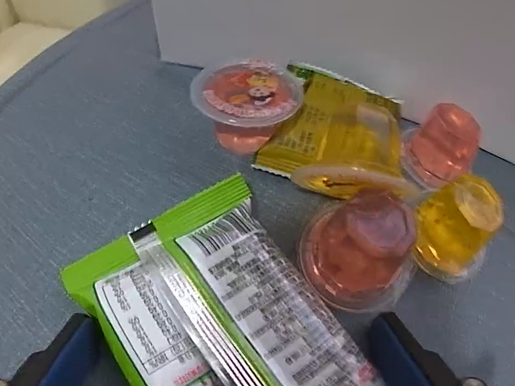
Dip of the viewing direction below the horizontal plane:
55 deg
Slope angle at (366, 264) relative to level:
63 deg
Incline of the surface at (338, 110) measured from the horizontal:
5 deg
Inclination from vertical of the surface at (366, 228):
71 deg
